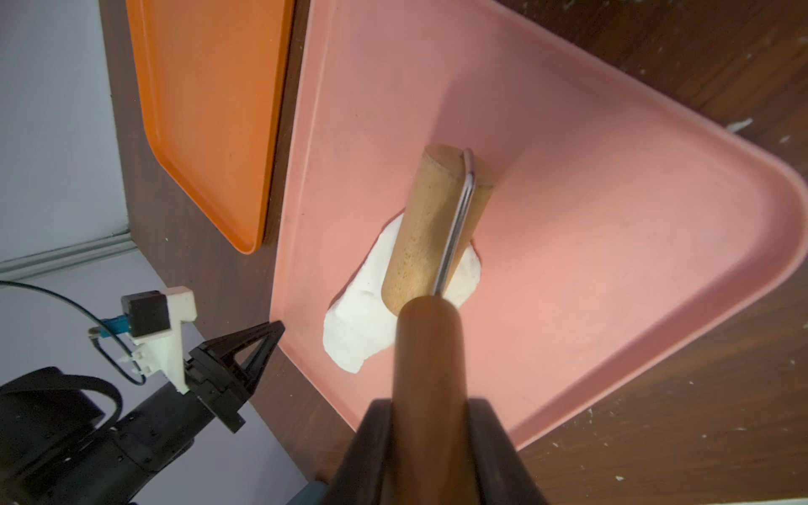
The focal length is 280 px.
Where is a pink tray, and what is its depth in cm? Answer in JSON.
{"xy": [567, 176], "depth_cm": 15.1}
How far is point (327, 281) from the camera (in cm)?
28.9
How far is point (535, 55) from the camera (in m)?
0.141
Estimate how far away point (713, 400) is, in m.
0.152
